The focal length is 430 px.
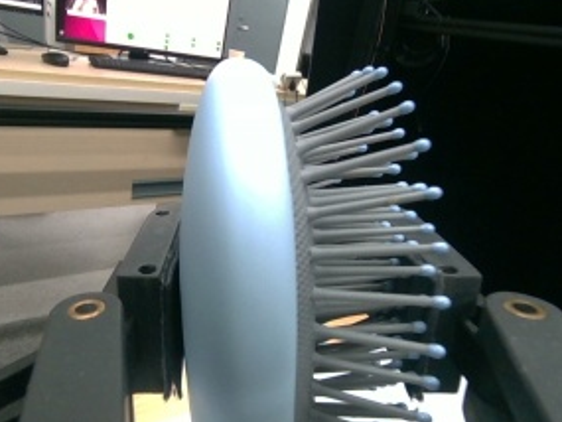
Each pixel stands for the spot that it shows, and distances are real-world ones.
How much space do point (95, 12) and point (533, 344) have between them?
1618 mm

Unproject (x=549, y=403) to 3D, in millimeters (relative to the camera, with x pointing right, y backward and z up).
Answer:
(33, -57, -24)

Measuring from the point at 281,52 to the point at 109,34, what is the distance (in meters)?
4.196

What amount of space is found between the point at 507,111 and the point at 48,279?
1515 mm

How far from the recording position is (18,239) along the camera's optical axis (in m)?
1.624

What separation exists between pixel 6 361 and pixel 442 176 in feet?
4.437

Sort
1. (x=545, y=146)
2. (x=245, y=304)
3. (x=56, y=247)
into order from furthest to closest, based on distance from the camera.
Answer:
1. (x=56, y=247)
2. (x=545, y=146)
3. (x=245, y=304)

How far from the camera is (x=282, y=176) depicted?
0.073 metres

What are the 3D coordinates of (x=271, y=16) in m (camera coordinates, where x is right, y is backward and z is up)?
(-0.128, -5.087, 2.308)

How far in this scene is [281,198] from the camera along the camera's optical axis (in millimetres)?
71

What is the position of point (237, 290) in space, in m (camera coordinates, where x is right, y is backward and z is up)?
(-0.007, -0.067, -0.013)

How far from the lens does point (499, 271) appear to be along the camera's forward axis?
1211 mm

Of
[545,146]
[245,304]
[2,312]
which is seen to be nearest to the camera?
[245,304]

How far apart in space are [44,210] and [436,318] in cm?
137.8

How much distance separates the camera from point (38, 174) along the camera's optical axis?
117.7cm

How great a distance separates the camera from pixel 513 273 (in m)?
1.182

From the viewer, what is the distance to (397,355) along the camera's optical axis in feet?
0.272

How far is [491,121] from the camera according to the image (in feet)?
3.936

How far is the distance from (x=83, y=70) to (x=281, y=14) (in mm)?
4433

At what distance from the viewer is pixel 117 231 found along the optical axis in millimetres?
1856

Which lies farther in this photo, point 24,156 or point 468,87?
point 468,87

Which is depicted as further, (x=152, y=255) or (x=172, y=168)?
(x=172, y=168)

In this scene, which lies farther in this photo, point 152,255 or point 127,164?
point 127,164
